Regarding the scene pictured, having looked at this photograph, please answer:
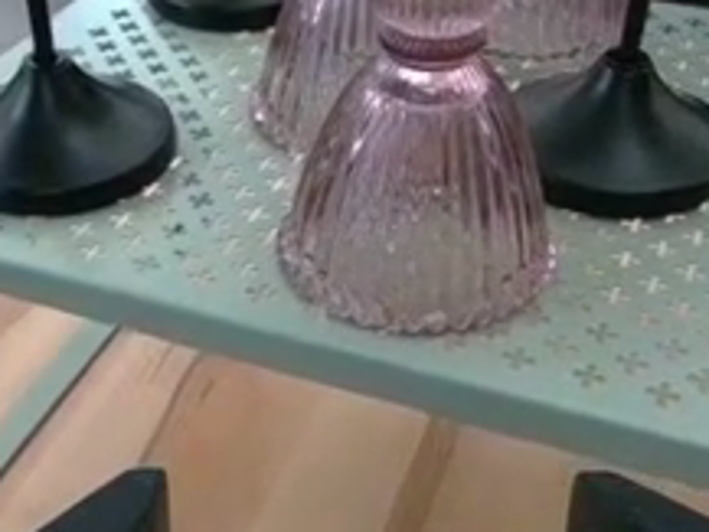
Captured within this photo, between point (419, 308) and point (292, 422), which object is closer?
point (419, 308)

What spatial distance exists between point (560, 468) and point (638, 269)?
14.6 cm

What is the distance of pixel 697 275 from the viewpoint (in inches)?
10.63

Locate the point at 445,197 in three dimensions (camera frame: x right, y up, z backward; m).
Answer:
(0.020, 0.015, -0.242)

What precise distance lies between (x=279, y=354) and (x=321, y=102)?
88 mm

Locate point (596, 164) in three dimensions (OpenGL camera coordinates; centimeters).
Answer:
(6.3, 2.6, -28.9)

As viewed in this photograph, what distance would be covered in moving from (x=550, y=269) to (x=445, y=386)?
4.8 centimetres

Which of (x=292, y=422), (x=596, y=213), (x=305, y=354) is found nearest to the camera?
(x=305, y=354)

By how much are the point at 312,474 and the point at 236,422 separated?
0.129 ft

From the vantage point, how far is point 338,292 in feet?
0.830

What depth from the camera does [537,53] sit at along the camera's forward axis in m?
0.353

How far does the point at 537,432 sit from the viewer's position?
0.238 metres

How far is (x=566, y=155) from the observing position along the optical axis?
0.292 metres

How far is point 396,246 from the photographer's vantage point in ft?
0.803

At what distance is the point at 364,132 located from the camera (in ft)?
0.801

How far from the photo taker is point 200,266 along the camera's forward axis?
0.886 feet

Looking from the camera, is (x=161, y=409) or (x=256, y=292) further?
(x=161, y=409)

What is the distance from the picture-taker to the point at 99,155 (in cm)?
29.0

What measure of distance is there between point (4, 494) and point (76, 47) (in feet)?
0.538

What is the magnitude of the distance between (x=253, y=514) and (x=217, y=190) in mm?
136

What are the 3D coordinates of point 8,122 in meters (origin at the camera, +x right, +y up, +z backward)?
(-0.097, 0.040, -0.291)

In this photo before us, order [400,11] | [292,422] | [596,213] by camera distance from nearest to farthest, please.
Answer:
[400,11] < [596,213] < [292,422]
